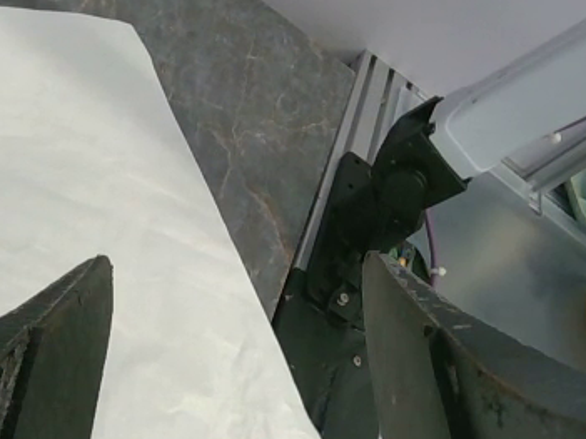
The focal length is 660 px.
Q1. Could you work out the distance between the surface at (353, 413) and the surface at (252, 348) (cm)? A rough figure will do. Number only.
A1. 10

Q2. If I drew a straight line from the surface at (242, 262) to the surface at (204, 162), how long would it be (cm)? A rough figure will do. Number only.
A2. 10

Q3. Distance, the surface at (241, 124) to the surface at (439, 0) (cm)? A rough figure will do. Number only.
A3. 32

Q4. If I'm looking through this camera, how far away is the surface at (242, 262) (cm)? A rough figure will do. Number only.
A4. 54

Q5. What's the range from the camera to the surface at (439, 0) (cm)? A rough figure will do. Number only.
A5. 78

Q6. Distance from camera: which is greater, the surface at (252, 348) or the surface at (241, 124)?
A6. surface at (241, 124)

